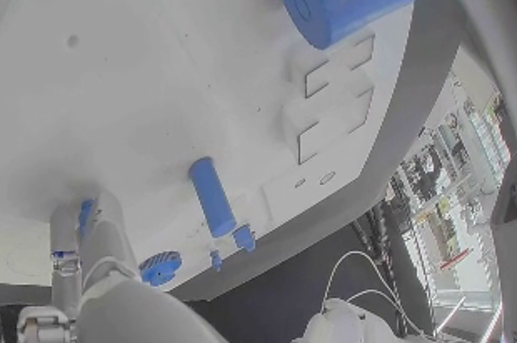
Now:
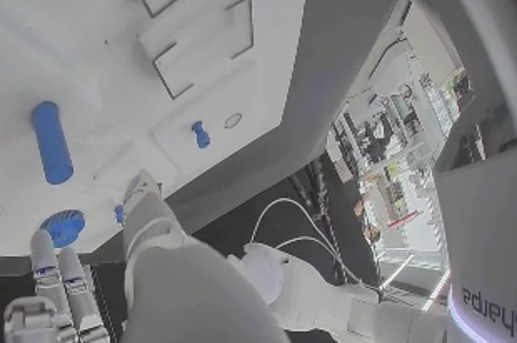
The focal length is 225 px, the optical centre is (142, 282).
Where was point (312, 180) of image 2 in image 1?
[373, 225]
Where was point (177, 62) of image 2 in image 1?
[312, 135]
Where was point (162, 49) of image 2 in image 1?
[307, 126]
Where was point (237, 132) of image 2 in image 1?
[327, 187]
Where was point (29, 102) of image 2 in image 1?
[192, 156]
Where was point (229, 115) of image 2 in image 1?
[326, 173]
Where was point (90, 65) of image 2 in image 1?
[240, 126]
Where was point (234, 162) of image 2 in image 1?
[313, 211]
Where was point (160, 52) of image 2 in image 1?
[305, 128]
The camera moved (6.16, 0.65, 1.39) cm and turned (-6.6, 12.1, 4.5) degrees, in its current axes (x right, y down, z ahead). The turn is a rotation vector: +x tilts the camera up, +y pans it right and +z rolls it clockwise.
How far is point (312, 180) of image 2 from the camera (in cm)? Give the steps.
In image 1: (373, 225)
Lens distortion: too large to triangulate
Depth by eye ~ 64.1 cm
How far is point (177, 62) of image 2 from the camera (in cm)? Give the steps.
In image 1: (312, 135)
Lens distortion: too large to triangulate
Depth by eye ~ 11.1 cm
